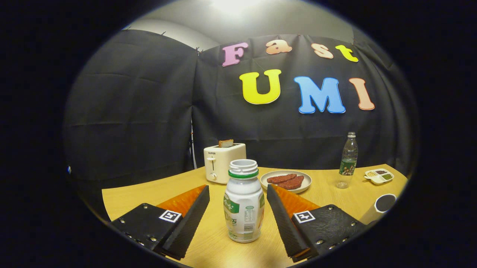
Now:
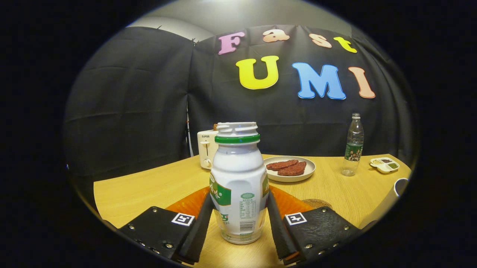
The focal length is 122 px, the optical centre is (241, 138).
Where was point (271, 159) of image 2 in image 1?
[271, 173]
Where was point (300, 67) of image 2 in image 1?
[301, 82]
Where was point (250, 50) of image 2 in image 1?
[253, 62]
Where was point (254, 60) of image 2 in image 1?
[257, 74]
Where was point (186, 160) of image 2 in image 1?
[191, 172]
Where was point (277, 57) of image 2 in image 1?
[279, 71]
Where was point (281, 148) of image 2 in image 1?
[282, 161]
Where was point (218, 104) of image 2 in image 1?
[222, 118]
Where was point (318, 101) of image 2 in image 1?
[318, 115]
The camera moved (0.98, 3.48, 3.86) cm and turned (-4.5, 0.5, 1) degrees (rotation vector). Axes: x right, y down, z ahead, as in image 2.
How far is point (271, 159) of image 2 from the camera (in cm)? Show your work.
In image 1: (271, 173)
Lens distortion: too large to triangulate
Depth ≈ 42.8 cm
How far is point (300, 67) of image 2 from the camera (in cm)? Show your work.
In image 1: (301, 82)
Lens distortion: too large to triangulate
Depth ≈ 60.9 cm
